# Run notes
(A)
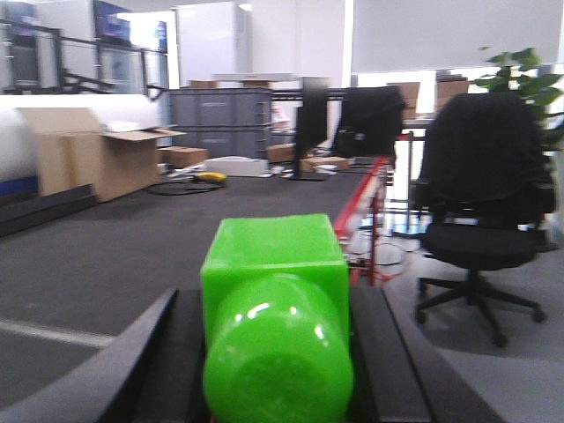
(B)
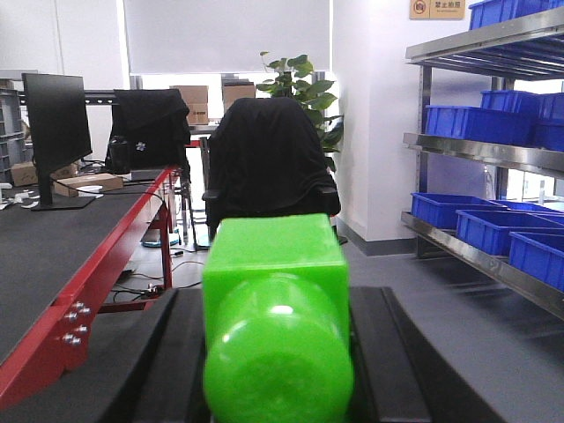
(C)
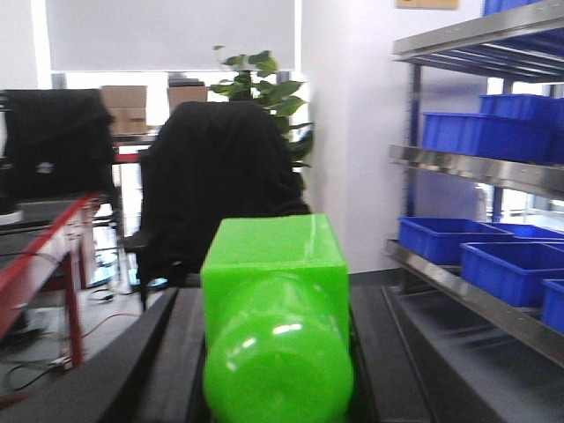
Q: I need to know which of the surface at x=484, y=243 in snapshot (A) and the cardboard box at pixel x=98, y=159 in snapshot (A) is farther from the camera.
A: The surface at x=484, y=243 in snapshot (A).
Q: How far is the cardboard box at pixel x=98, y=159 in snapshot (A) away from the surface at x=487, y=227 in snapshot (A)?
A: Approx. 6.3 feet.
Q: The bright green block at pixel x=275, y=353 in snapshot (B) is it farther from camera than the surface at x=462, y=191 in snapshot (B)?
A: Nope.
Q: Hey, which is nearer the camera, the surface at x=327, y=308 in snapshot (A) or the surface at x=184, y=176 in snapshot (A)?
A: The surface at x=327, y=308 in snapshot (A).
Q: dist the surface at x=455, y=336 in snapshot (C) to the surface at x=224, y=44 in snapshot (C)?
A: Approx. 8.2 feet.
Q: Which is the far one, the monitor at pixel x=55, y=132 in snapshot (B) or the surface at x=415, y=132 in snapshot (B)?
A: The surface at x=415, y=132 in snapshot (B).
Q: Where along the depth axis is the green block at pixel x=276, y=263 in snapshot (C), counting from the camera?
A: Approx. 0.3 feet.
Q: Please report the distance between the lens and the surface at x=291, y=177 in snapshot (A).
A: Approx. 6.7 feet.
